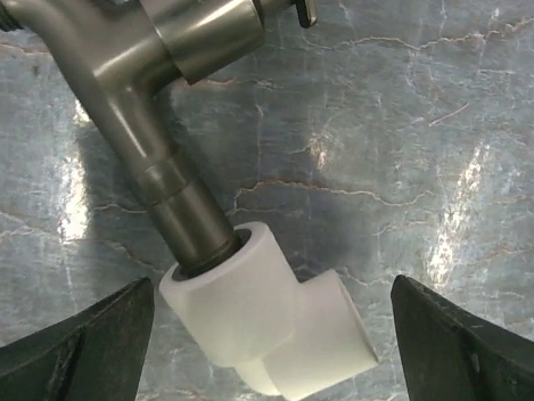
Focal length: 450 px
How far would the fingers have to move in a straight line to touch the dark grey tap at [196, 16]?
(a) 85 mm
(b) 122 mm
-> (a) 85 mm
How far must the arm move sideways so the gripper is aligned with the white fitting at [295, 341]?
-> 7 mm right
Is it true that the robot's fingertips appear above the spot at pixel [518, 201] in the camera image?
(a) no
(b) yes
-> (a) no
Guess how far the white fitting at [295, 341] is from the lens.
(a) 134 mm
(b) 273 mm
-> (a) 134 mm
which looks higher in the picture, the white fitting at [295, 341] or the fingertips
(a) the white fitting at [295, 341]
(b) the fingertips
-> (b) the fingertips
